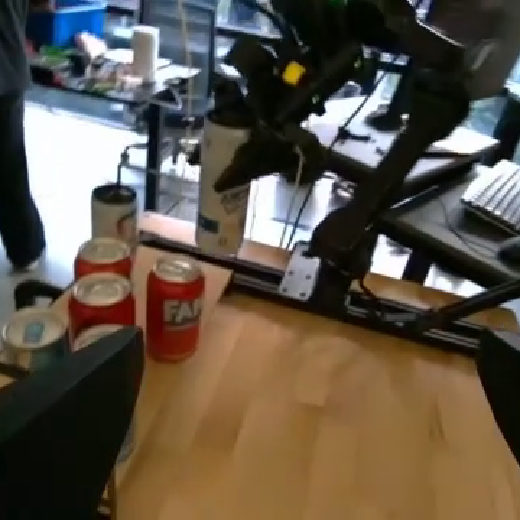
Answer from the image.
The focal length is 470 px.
* **the red can seen at (x=176, y=276) from gripper fingertips:** 415 mm
